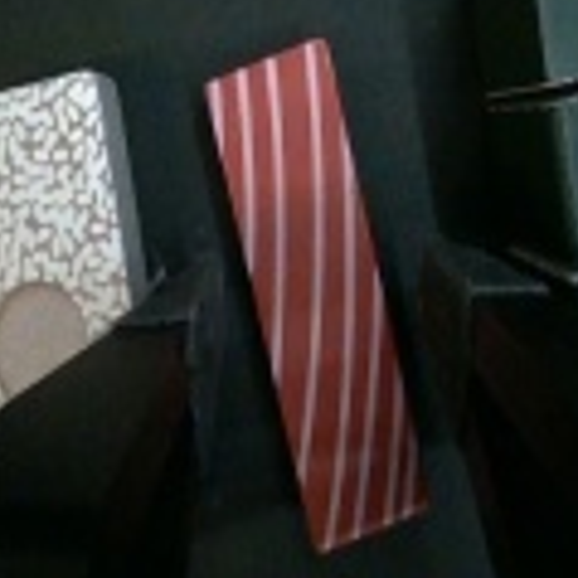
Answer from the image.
Input: Point (415, 17) is how far from point (7, 381)? In inches, please.
Output: approximately 4 in
Input: farther from camera: point (551, 2) than point (303, 240)? True or false?
Output: false
Input: Where along the depth axis is point (245, 551), counting from the camera? In inches, please.
Output: approximately 7 in
Input: How far is point (7, 381) from me, looking through this camera? In inches, please.
Output: approximately 6 in
